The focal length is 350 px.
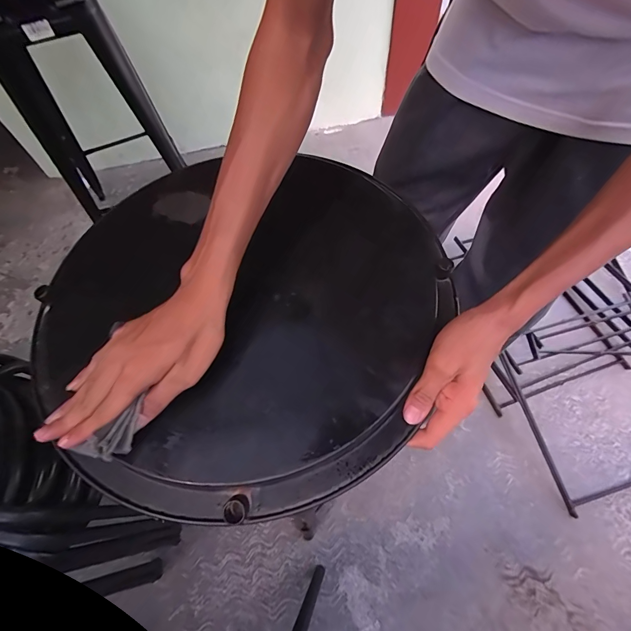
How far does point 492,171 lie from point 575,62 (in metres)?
0.213

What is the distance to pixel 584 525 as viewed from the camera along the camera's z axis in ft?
2.977

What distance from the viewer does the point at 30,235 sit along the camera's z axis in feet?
4.942

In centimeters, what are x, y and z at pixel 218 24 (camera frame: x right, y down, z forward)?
(-38.1, -114.9, 137.1)

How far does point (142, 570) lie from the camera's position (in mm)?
781

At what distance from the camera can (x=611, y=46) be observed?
354mm

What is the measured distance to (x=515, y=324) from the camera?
1.013 feet

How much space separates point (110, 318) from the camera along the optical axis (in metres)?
0.393

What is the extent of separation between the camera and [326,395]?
0.316 meters

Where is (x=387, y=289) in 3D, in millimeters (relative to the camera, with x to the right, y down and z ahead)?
(78, -28, 375)

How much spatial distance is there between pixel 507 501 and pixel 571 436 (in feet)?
0.934

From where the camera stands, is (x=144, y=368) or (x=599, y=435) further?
(x=599, y=435)

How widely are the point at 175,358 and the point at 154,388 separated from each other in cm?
3.2

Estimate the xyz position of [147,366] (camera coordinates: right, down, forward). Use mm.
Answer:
(-135, 41, 279)

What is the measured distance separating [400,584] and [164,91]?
180.4 centimetres

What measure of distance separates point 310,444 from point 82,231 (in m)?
1.789

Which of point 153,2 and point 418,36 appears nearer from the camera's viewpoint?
point 153,2

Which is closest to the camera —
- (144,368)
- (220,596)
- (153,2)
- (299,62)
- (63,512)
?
(144,368)

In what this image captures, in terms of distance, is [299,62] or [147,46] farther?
[147,46]

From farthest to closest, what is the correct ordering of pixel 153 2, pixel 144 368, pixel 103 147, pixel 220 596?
pixel 103 147
pixel 153 2
pixel 220 596
pixel 144 368

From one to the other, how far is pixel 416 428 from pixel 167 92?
158.9 centimetres

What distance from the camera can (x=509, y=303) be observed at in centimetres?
30.6

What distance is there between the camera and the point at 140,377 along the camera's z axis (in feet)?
0.912
